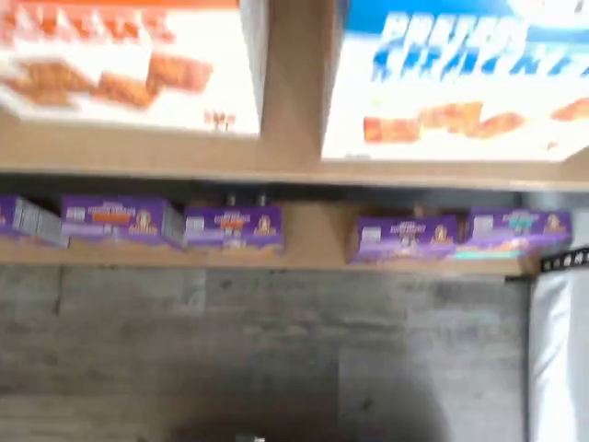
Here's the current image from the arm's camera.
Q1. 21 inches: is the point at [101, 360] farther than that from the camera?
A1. yes

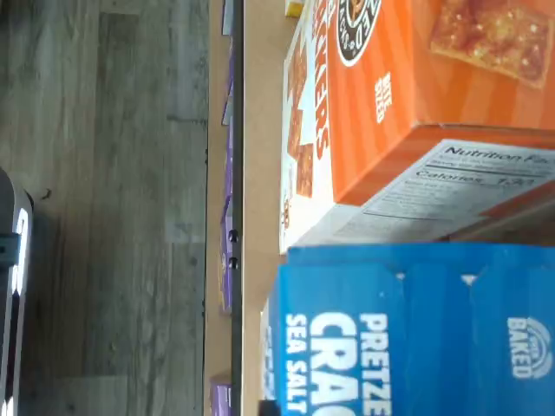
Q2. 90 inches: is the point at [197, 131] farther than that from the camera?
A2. no

